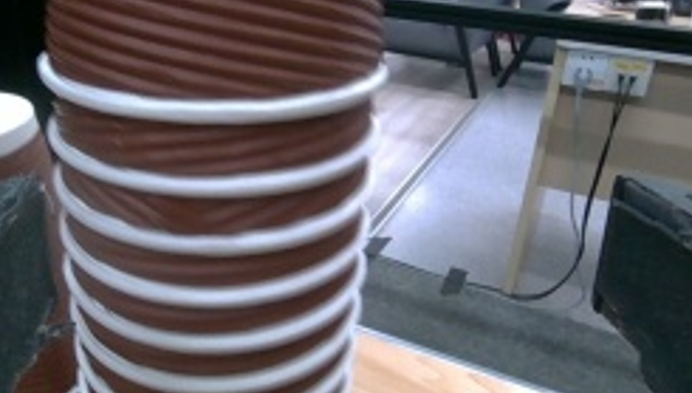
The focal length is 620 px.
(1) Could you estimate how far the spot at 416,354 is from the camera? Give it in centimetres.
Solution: 49.8 cm
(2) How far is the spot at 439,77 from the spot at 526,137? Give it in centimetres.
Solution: 97.3 cm
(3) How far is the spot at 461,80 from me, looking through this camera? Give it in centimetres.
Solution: 368.5 cm
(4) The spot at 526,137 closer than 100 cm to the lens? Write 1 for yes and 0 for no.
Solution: 0
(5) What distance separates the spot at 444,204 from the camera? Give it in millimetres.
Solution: 2237 mm
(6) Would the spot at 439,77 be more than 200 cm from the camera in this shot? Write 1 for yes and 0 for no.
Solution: 1
